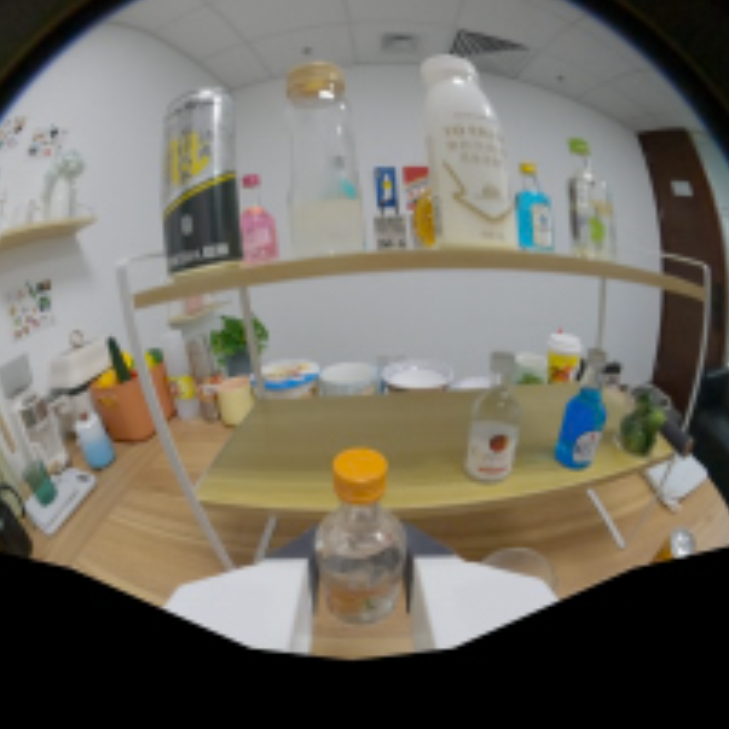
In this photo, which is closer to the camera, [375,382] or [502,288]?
[375,382]

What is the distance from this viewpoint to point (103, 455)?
0.472 meters

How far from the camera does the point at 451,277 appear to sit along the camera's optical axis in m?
1.899

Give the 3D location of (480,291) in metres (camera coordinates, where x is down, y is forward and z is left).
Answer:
(-0.471, 1.919, -0.750)

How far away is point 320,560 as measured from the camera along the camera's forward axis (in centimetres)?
10.2

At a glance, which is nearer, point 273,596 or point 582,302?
point 273,596

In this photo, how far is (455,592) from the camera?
0.070 metres

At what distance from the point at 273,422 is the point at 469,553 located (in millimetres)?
280

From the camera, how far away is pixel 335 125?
0.146m

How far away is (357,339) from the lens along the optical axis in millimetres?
2055

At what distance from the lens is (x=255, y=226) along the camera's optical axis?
0.865 ft

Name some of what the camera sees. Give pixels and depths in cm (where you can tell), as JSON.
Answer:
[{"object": "red label", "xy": [491, 433], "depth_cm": 20.4}, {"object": "blue bottle", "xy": [582, 422], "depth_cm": 20.2}, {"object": "white bottle", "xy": [462, 150], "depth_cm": 14.2}, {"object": "two-tier wooden rack", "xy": [400, 462], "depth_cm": 25.9}, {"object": "potted plant", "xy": [241, 339]}, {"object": "tall clear bottle", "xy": [328, 157]}]

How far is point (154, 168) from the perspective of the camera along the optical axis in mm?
958

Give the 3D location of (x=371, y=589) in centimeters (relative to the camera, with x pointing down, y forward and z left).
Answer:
(8.5, 9.8, -0.4)

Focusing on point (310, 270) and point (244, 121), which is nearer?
point (310, 270)

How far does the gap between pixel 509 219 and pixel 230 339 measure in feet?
4.571

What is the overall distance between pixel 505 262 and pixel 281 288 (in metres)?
1.963

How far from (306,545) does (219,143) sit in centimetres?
23.0
